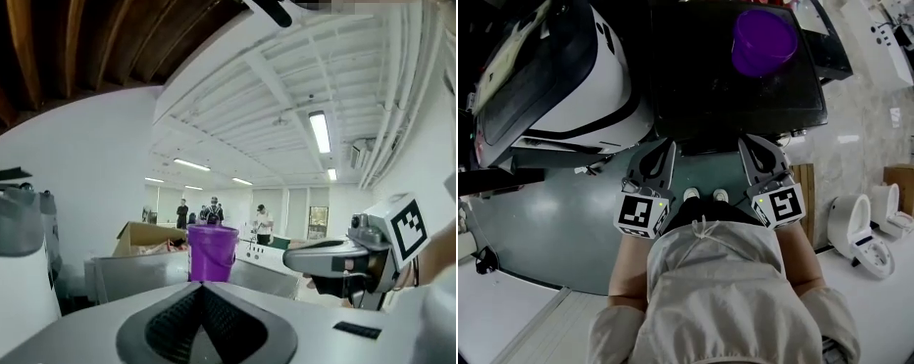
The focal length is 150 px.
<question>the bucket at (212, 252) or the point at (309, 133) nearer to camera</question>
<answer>bucket at (212, 252)</answer>
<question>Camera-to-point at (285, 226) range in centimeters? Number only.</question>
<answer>592</answer>
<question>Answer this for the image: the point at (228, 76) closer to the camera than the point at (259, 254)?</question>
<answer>yes</answer>
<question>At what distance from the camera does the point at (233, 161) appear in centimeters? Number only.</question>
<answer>430</answer>
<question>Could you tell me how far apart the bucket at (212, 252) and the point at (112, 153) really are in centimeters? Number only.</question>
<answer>139</answer>
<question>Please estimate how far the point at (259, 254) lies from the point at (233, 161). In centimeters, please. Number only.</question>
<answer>256</answer>
